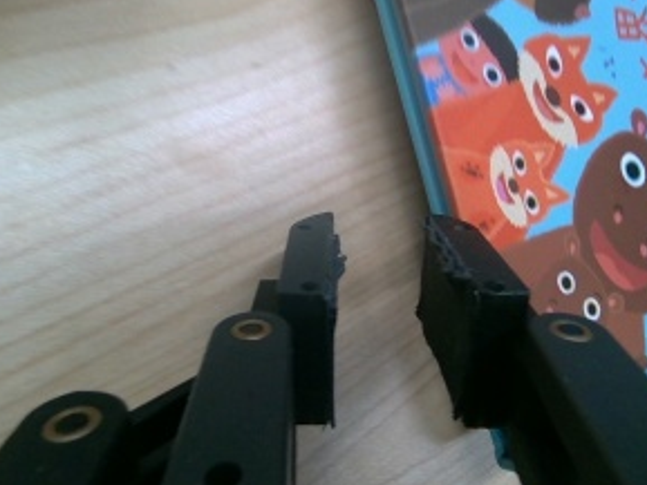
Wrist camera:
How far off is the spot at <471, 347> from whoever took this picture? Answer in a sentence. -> The camera is 0.075 metres from the spot at <471, 347>.
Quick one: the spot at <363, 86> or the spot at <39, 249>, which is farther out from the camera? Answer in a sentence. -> The spot at <363, 86> is further away.
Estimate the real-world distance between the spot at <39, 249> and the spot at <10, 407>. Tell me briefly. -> About 0.029 metres, straight-line.
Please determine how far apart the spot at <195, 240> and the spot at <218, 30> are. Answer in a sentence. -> It's about 0.050 metres.
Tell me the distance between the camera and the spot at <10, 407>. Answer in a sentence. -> The camera is 0.087 metres from the spot at <10, 407>.
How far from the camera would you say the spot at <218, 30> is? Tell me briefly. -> Approximately 0.113 metres.
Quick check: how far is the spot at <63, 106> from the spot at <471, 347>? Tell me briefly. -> About 0.090 metres apart.
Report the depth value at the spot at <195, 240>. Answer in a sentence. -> The depth is 0.104 metres.
